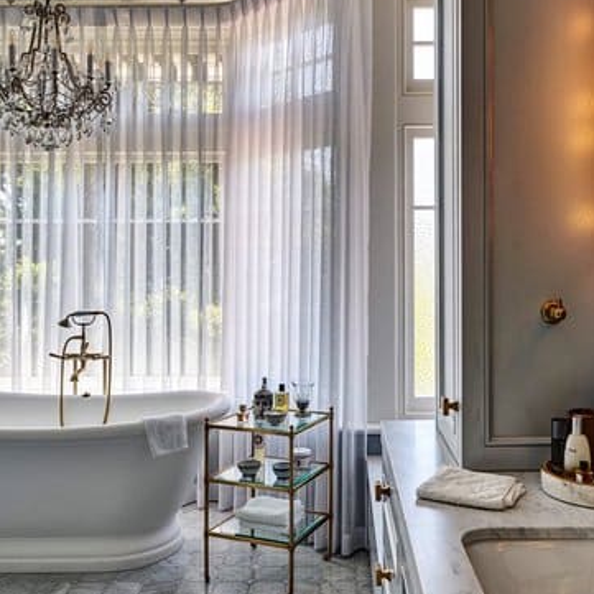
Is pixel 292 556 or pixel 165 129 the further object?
pixel 165 129

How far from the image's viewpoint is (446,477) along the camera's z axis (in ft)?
5.29

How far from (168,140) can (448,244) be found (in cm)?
239

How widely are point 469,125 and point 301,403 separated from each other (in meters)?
1.89

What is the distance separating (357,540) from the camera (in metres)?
3.58

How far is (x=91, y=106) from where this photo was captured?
3.59m

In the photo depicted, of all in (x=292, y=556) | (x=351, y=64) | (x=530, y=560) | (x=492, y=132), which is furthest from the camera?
(x=351, y=64)

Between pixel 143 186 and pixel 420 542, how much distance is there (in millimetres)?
3151

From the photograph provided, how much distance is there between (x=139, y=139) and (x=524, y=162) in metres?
2.71

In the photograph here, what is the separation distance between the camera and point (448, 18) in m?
2.11

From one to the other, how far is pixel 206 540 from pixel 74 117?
2.07m

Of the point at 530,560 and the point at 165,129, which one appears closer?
the point at 530,560

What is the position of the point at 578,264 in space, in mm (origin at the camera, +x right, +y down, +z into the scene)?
(671, -80, 1877)

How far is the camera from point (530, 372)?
1885mm

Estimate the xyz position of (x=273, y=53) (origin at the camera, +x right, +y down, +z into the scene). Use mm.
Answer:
(-121, -1254, 3857)

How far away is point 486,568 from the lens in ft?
4.31

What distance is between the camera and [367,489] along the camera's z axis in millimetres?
3558

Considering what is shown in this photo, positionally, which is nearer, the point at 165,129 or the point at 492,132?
the point at 492,132

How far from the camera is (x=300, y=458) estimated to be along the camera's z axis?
3.40 metres

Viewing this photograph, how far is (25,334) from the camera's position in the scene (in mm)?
4083

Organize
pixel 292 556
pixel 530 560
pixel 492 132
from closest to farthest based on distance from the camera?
1. pixel 530 560
2. pixel 492 132
3. pixel 292 556

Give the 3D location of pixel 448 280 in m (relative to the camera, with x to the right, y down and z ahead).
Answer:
(0.41, -0.05, 2.10)

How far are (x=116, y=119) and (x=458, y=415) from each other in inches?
113
